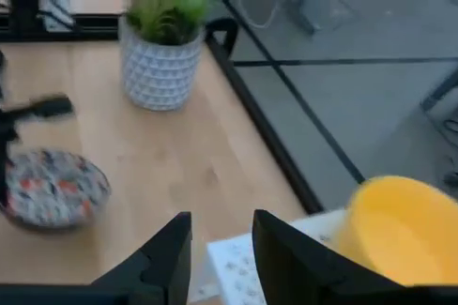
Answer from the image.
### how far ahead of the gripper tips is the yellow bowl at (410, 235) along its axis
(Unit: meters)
About 0.143 meters.

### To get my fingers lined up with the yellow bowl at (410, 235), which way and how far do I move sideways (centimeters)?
19.2 centimeters right.

